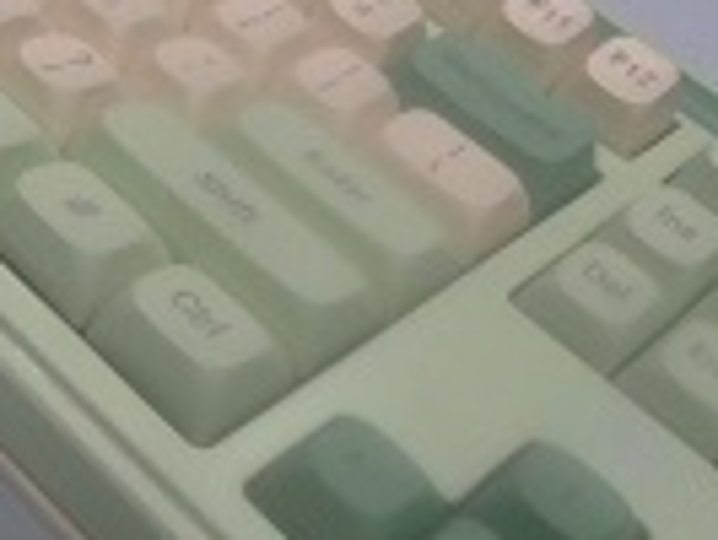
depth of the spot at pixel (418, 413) 157 millimeters
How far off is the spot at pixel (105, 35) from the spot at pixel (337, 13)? 41 millimeters
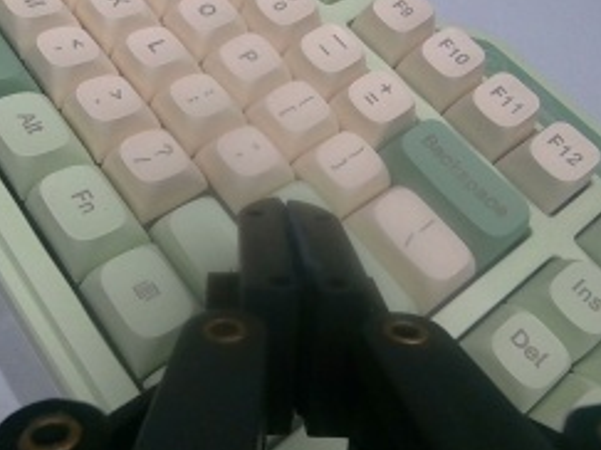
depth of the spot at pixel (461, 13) 230 millimeters
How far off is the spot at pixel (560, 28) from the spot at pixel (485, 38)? 98 millimeters
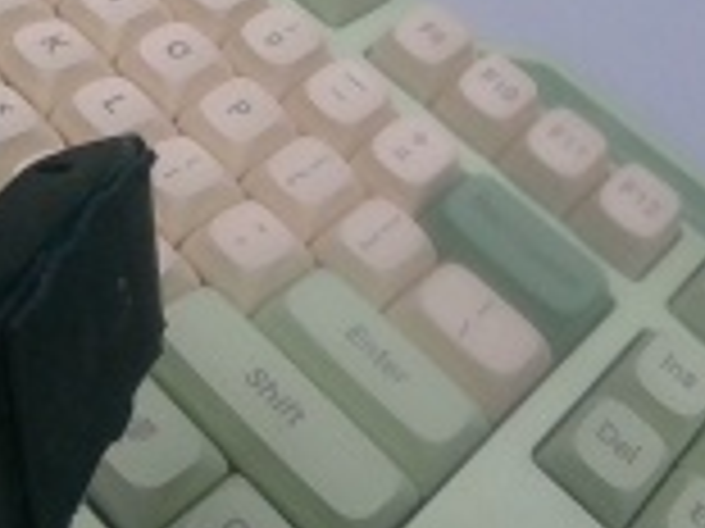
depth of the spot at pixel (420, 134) 193 millimeters
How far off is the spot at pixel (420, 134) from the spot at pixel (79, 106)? 64 millimeters
